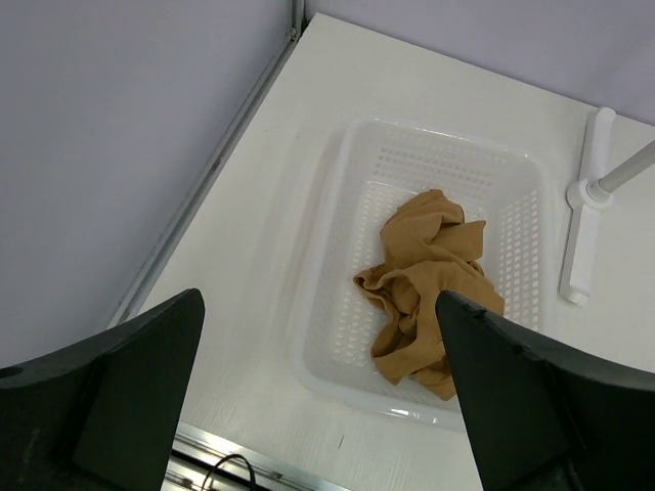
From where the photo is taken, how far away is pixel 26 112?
0.957 feet

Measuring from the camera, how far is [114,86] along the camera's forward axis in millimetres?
369

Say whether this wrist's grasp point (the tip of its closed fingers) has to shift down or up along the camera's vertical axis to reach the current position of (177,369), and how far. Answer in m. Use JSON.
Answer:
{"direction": "down", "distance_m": 0.017}

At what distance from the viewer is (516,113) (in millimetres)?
676

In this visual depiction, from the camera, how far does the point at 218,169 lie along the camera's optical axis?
0.584 m

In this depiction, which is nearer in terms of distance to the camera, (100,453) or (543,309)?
(100,453)

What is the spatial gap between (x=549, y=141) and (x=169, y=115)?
0.586m

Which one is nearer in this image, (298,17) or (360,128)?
(360,128)

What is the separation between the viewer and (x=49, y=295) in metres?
0.392

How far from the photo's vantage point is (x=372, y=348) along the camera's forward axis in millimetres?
476

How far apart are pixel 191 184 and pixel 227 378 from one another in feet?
0.939

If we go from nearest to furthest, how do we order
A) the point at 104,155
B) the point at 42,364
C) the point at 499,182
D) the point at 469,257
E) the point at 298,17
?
the point at 42,364 < the point at 104,155 < the point at 469,257 < the point at 499,182 < the point at 298,17

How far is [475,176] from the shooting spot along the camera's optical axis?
21.50 inches

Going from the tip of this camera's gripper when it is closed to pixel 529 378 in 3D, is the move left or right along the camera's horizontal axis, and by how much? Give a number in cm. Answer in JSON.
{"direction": "right", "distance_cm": 4.5}

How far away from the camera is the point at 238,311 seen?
0.491 m

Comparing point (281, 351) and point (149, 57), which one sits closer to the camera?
point (149, 57)

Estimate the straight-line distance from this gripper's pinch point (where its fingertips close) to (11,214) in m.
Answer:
0.303

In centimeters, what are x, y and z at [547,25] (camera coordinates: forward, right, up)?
(61.6, 34.0, 35.0)

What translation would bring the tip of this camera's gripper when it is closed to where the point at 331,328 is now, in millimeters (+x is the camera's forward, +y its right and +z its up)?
(340, 4, -78)

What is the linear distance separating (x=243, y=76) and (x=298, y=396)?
0.489 meters

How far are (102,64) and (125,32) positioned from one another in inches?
1.54

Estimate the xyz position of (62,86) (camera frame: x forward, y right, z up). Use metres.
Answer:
(0.315, -0.212, 0.130)

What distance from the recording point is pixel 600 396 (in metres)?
0.063

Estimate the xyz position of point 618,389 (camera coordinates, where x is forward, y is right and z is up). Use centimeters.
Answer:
(6.0, 4.4, -2.1)

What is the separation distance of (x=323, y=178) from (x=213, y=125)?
0.607 feet

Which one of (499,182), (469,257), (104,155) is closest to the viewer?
(104,155)

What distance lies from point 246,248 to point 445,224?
0.843ft
